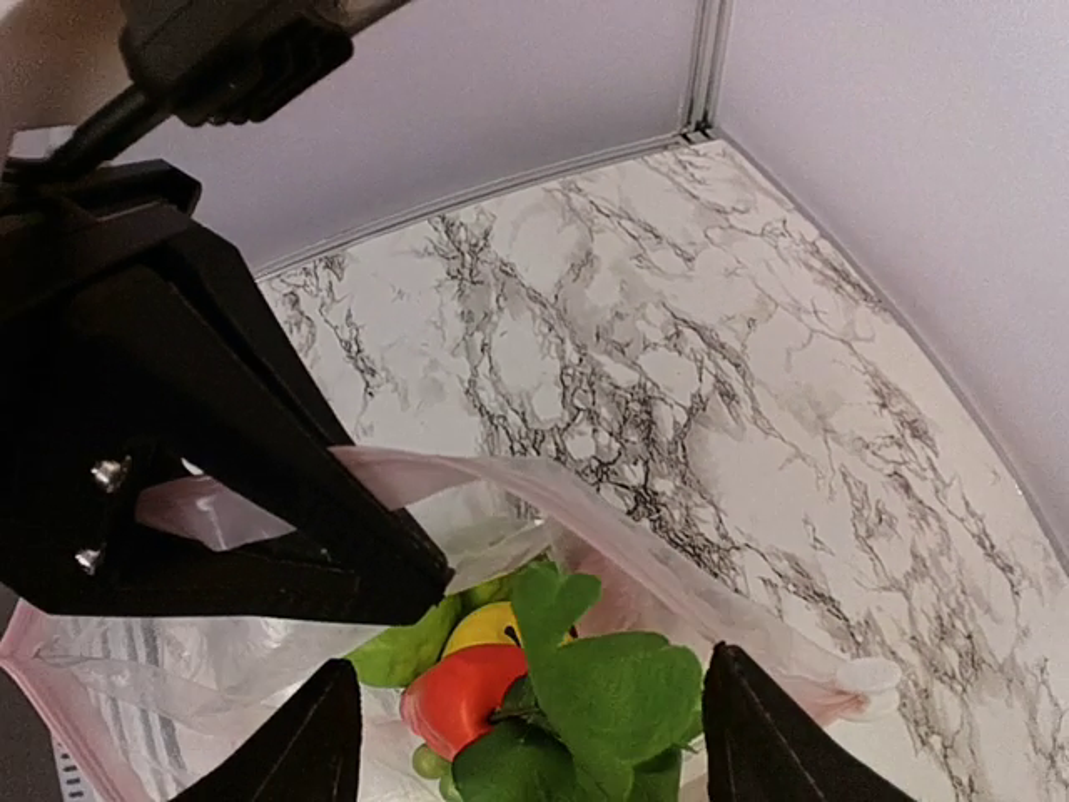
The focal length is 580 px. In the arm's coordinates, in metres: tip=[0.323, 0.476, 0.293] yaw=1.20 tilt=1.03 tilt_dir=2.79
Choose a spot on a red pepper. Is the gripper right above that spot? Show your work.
Red pepper: pixel (446, 705)
Where the gripper would land: (539, 717)
Gap right in the image ≈ -0.026 m
Gap up in the image ≈ 0.000 m
Image right, in the arm's axes = (cos(yaw), sin(yaw)) = (cos(1.20), sin(1.20)) = (0.362, 0.932)
Image up, in the arm's axes = (-sin(yaw), cos(yaw)) = (-0.932, 0.362)
Move = gap right × image right + gap up × image up = -0.026 × (0.362, 0.932) + 0.000 × (-0.932, 0.362) = (-0.009, -0.024) m
Goal = tip + move = (0.323, 0.476) + (-0.009, -0.024) = (0.314, 0.452) m
Length of the move = √((-0.009)² + (-0.024)²) = 0.026 m
Lined up (within 0.02 m)? 0.026 ≥ 0.02, so no
